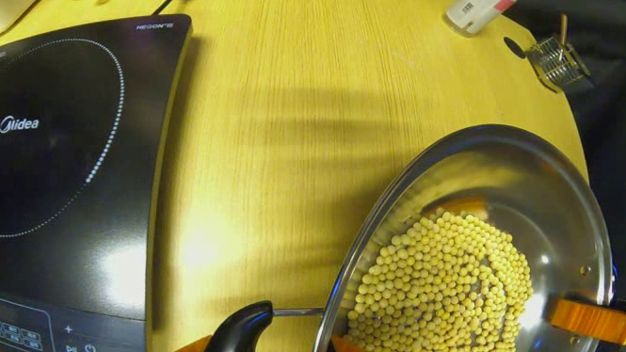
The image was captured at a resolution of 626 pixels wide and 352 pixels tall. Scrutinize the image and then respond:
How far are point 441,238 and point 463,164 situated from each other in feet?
0.20

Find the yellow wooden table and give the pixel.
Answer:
[280,90]

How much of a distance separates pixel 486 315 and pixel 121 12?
40.5 cm

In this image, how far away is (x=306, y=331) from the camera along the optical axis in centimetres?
16.6

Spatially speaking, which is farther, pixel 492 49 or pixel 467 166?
pixel 492 49

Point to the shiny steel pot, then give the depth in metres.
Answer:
[515, 203], 0.194 metres

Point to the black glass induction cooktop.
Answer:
(44, 175)

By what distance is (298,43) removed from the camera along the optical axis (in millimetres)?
221

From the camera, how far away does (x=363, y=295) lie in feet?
0.55

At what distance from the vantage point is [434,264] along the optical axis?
179 mm

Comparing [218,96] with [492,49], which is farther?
[492,49]

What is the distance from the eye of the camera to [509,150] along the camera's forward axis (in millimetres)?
158

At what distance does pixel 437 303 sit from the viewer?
0.558ft

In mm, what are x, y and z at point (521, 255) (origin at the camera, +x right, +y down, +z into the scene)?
(176, 63, 196)

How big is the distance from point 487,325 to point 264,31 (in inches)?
12.05

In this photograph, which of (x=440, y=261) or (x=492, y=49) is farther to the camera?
(x=492, y=49)

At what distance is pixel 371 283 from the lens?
17.0cm

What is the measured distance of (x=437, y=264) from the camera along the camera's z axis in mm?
179

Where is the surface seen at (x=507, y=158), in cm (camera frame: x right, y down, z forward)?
(12.6, -1.8, 16.5)

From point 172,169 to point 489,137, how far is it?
189mm
